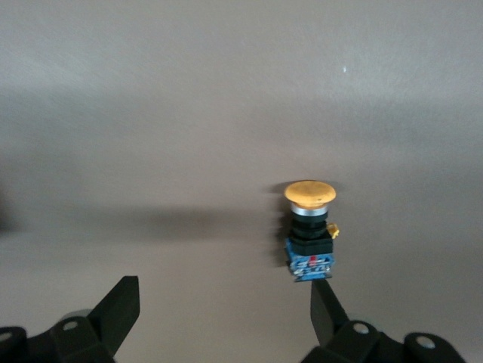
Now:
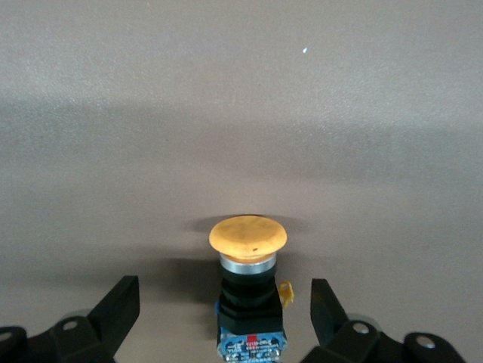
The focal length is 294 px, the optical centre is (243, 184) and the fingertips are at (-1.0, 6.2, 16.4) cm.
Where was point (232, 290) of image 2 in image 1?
[299, 227]
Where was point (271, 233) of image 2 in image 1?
[326, 190]
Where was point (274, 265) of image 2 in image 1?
[327, 211]
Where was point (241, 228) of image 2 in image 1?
[305, 188]
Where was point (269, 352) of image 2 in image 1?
[323, 267]
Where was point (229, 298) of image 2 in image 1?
[297, 232]
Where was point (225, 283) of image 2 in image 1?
[294, 224]
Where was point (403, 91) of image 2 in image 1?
[411, 76]
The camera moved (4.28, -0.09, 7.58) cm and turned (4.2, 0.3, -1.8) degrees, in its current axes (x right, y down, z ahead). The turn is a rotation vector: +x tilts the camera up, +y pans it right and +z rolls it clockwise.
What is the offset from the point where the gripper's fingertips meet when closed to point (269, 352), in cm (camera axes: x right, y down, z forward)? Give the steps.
Match in image 1: (323, 267)
Lens distortion: small
With the camera's turn undone = (323, 267) rotated by (-4.2, -0.3, 1.8) degrees = (320, 293)
Disparity in y = 293 − 352 = -59 px
Pixels from centre = 293 − 184 = 109 px
Depth = (focal length × move down − pixels from centre × move ahead) / disparity = (294 × (-0.09) − 109 × 7.58) / (-59) = (-26.46 − 826.22) / (-59) = -852.68 / (-59) = 14.5 cm
Right of the camera = (x − centre x) × depth / focal length = (269 − 243) × 14.5 / 294 = 1.3 cm
Down from the camera = (y − centre y) × depth / focal length = (352 − 184) × 14.5 / 294 = 8.3 cm
Offset = (right, down, depth) − fingertips = (1.3, 8.3, 14.5) − (-1.0, 6.2, 16.4) = (2.3, 2.1, -1.9) cm
Between the fingers? no
